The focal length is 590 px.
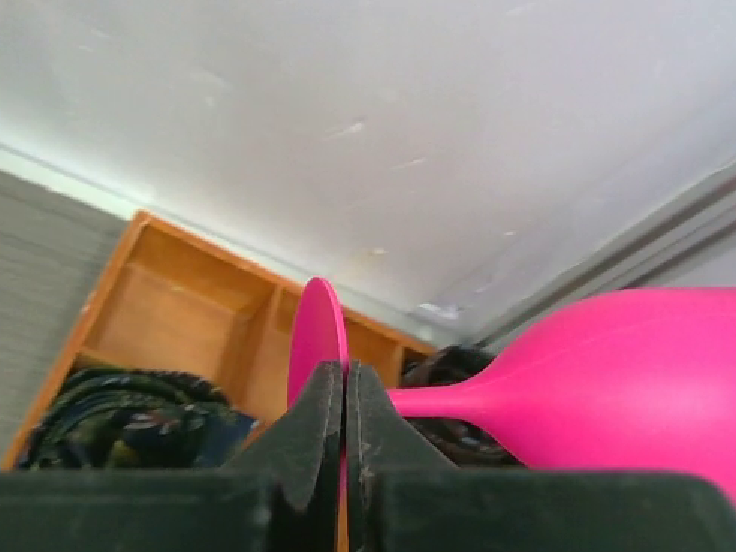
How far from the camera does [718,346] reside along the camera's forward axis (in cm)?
18.5

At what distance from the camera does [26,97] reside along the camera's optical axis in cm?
33.3

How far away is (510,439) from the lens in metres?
0.186

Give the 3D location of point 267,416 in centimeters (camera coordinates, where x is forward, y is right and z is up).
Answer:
(33.0, -5.7, -8.0)

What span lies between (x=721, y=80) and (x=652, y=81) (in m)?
0.032

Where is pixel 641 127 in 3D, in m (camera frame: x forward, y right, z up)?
(0.319, 0.145, 0.078)

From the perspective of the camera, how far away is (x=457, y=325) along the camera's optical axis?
18.81 inches

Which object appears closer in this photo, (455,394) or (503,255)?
(455,394)

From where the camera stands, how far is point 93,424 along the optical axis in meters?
0.234

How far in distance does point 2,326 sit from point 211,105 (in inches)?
6.34

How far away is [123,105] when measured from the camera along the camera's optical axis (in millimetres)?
334

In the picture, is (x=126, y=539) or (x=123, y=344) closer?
(x=126, y=539)

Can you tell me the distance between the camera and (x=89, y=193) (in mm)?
369

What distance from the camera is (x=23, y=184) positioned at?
1.111 ft

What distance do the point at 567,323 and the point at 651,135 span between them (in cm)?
17.3

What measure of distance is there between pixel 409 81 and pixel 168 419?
0.203 m

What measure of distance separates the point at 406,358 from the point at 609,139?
173 millimetres

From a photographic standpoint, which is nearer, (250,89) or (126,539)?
(126,539)

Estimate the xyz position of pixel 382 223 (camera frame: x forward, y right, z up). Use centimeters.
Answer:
(39.3, 0.9, 3.4)

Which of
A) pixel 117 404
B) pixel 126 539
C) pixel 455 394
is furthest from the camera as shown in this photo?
pixel 117 404

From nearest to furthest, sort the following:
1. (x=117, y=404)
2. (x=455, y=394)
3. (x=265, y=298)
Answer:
(x=455, y=394)
(x=117, y=404)
(x=265, y=298)

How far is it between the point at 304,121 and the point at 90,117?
0.414 ft

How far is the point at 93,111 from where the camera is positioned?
33.8 cm
